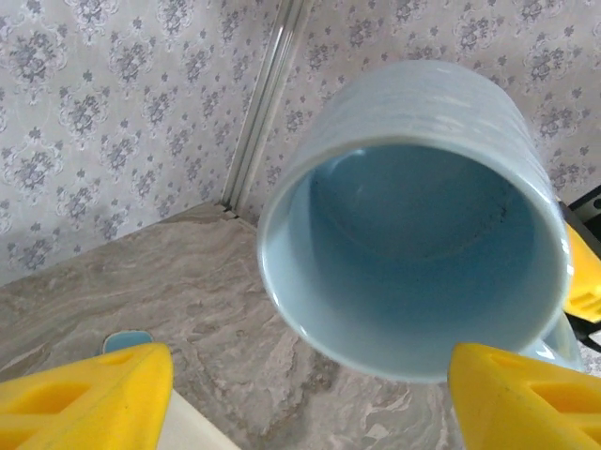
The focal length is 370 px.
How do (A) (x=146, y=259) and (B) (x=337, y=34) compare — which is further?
(B) (x=337, y=34)

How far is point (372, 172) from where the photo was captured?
0.157m

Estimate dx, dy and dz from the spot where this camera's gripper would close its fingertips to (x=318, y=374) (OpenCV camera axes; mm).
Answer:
(19, 185, 448)

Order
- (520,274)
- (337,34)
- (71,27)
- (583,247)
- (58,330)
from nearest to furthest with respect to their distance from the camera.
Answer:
(520,274) → (583,247) → (71,27) → (58,330) → (337,34)

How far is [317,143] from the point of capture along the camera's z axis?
10.3 cm

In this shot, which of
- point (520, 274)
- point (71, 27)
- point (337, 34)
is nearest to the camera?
point (520, 274)

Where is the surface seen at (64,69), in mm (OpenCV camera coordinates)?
(-261, -169, 395)

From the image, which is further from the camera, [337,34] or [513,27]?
[337,34]

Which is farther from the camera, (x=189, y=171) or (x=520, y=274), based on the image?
(x=189, y=171)

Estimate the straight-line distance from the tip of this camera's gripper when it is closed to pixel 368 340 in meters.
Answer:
0.047

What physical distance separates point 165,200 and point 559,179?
667 millimetres

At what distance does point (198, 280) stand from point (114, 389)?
559 millimetres

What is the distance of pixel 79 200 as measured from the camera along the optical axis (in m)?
0.504

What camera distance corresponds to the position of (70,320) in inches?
18.39

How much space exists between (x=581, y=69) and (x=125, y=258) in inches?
29.25

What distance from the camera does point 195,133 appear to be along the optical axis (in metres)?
0.648

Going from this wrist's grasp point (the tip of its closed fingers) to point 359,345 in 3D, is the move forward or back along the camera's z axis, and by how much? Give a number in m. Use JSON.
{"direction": "forward", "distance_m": 0.039}

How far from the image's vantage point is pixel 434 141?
8.7 cm

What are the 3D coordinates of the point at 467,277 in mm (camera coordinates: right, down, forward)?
(64, 21, 145)

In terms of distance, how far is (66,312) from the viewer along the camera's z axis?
0.472 meters

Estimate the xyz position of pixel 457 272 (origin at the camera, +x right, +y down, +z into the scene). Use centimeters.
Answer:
(6.2, 1.9, 14.9)

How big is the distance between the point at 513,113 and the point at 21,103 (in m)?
0.453

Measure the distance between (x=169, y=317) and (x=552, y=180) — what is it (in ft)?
2.060

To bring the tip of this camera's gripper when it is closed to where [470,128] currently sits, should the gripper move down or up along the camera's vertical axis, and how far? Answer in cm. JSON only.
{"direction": "up", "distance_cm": 6.0}

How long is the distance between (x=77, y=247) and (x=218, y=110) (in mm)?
327

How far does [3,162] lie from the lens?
1.285 ft

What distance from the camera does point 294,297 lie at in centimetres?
13.1
